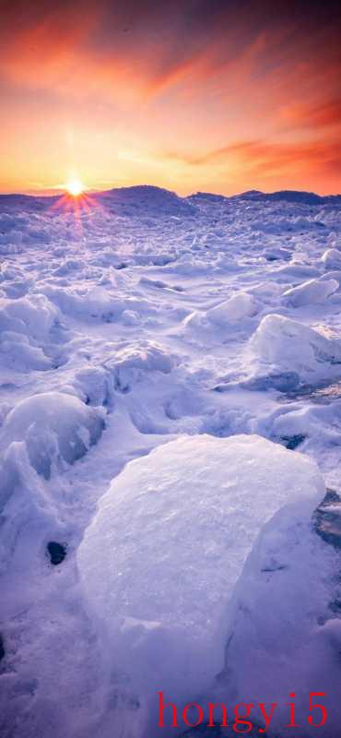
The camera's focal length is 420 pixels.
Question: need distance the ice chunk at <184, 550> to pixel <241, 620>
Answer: around 204 mm

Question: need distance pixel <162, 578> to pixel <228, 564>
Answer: around 163 mm

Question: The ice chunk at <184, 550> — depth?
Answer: around 1078 mm

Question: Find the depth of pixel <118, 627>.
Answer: around 975 mm

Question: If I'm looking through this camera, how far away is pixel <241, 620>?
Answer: around 1014 mm

